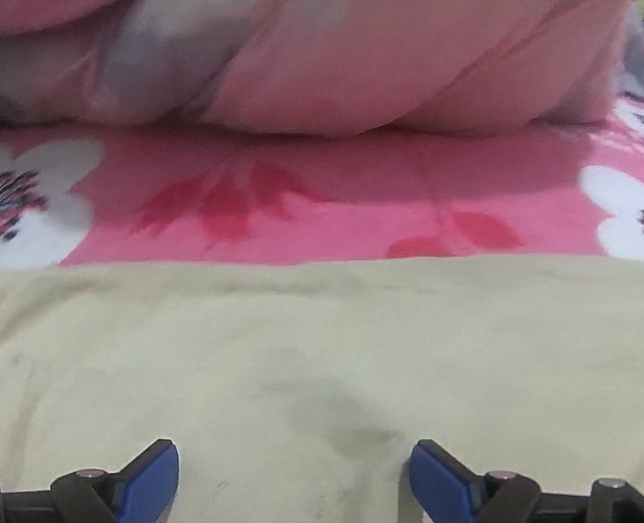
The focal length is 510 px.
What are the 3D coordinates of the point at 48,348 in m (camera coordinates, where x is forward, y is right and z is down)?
(0.190, -0.117, 0.035)

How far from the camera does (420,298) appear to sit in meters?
0.25

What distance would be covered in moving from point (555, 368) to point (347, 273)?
11.6 cm

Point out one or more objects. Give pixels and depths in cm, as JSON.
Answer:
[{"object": "beige garment", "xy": [289, 355], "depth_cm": 21.3}, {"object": "heaped pink quilt", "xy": [289, 3], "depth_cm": 28.7}, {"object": "pink flowered bedspread", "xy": [357, 195], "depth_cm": 35.8}]

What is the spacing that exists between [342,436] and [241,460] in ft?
0.13

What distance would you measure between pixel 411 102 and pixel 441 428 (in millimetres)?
267

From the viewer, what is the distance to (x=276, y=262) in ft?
0.95

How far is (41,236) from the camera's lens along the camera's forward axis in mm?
298

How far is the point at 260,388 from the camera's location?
195 mm

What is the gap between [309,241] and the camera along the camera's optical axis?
308mm

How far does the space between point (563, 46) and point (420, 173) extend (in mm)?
179

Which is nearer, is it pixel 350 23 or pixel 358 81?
pixel 350 23

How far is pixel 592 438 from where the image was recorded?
18.2 cm

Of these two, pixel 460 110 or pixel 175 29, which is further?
pixel 460 110

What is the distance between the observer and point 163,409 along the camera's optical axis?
0.18m

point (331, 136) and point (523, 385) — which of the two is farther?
point (331, 136)

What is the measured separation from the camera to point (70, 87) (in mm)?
364

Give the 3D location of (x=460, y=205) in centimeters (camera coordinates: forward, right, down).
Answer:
(36.2, 10.2, -4.3)
